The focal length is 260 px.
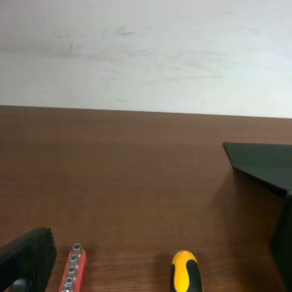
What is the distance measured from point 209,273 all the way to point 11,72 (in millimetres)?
556

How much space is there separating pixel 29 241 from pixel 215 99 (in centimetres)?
58.5

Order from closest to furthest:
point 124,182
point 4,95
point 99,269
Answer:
point 99,269 → point 124,182 → point 4,95

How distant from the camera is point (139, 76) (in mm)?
594

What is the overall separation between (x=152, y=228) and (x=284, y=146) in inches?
13.69

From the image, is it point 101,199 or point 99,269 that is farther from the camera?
point 101,199

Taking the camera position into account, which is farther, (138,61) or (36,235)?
(138,61)

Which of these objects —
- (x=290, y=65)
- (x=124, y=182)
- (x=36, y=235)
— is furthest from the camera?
(x=290, y=65)

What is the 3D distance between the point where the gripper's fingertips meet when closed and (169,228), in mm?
238

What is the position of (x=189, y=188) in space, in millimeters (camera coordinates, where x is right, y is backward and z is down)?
(65, -389, 64)

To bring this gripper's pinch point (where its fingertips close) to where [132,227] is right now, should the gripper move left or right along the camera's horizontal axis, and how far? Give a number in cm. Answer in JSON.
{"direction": "left", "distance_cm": 2.7}

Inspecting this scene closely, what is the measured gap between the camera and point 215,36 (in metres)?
0.55

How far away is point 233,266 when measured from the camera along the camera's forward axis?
275mm

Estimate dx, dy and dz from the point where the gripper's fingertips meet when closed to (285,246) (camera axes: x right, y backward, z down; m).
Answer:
(0.137, -0.168, 0.074)

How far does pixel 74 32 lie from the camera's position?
0.55m

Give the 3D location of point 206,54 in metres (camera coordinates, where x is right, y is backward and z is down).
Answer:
(0.133, -0.565, -0.202)

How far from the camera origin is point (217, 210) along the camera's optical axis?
1.147ft

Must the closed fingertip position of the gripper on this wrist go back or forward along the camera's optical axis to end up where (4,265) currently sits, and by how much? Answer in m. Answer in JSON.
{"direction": "back", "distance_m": 0.019}

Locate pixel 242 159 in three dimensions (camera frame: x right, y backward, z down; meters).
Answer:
(0.176, -0.460, 0.024)

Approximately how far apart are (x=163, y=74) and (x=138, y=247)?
402mm

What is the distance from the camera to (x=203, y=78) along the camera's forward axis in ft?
1.94

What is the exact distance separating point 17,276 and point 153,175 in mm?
339

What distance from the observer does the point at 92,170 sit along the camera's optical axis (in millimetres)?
424

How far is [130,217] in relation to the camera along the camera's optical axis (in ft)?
1.11

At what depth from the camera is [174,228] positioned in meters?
0.32

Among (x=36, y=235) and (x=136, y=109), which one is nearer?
(x=36, y=235)

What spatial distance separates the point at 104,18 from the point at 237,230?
46.5 cm
